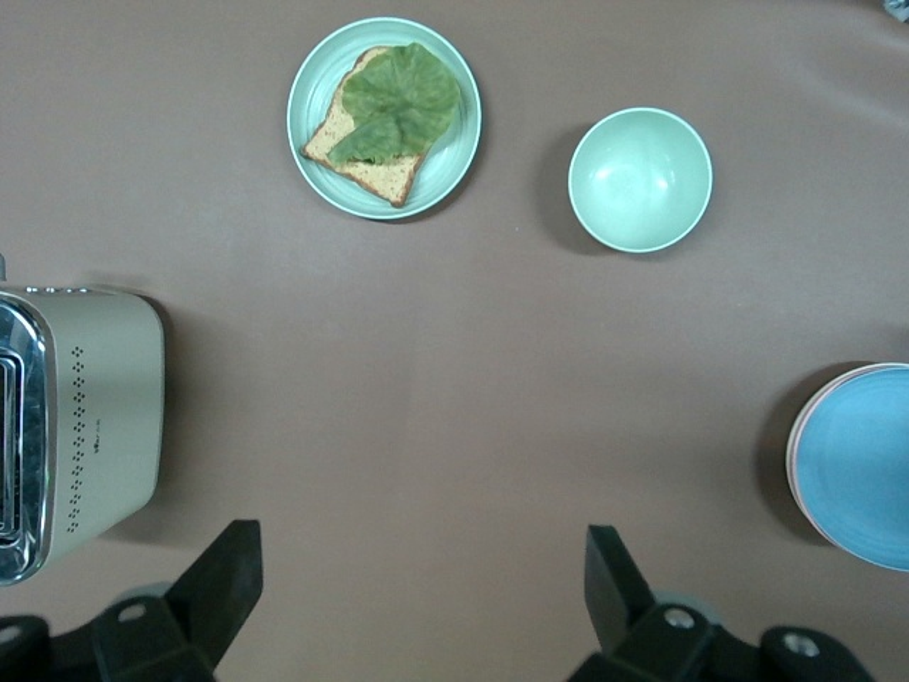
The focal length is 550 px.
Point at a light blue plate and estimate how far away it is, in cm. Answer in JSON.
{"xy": [333, 57], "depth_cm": 56.7}
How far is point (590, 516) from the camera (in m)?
0.607
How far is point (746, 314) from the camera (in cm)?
57.8
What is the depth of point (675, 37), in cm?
55.8
